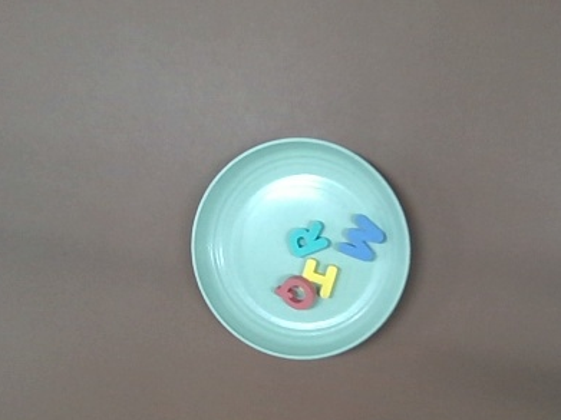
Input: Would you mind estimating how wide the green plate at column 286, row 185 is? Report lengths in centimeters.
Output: 19.9
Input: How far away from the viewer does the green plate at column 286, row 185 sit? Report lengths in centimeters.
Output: 51.1
